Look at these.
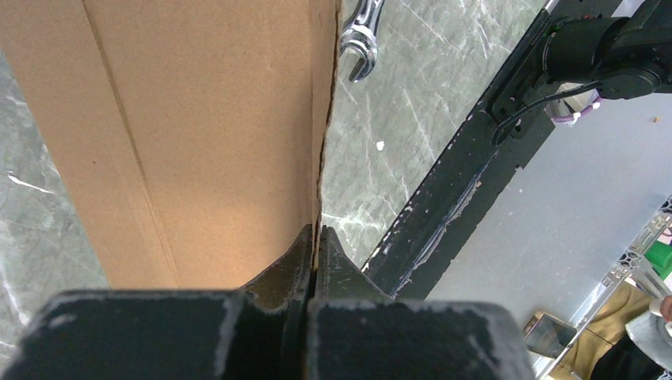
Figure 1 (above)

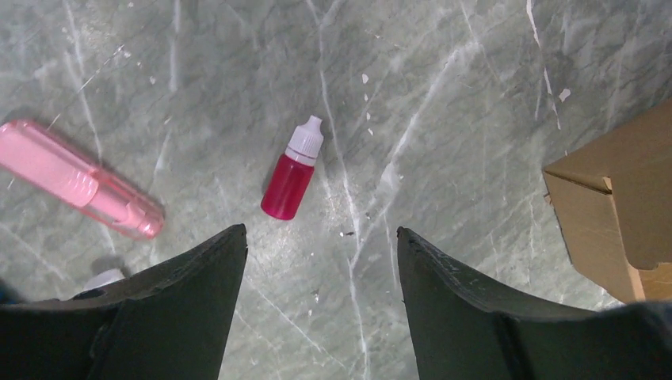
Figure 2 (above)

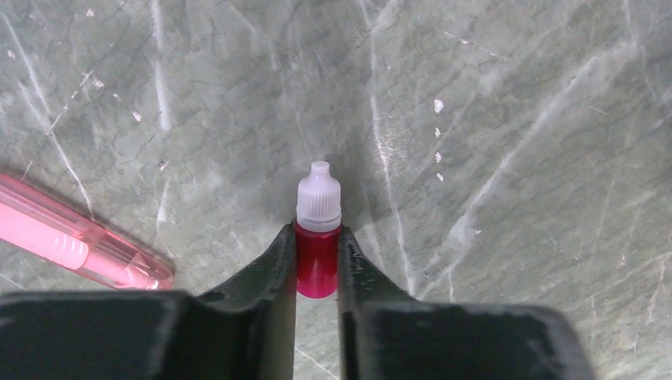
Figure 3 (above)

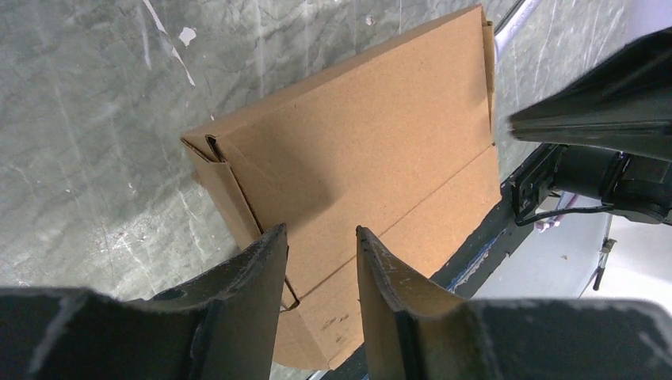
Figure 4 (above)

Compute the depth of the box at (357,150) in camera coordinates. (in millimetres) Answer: 165 millimetres
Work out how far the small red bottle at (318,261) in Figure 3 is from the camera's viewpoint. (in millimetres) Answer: 135 millimetres
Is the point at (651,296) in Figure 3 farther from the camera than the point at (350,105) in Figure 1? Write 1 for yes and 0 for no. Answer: 0
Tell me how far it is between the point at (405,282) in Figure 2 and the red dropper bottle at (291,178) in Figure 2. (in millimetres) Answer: 84 millimetres
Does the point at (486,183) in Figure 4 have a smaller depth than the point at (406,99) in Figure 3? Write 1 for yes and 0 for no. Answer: 0
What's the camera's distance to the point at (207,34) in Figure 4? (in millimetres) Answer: 159 millimetres
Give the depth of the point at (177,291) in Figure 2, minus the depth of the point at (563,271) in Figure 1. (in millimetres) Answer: -484 millimetres
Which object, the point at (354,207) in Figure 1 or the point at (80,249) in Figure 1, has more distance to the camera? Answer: the point at (354,207) in Figure 1
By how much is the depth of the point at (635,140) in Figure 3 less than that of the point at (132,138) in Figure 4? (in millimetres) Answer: 20 millimetres
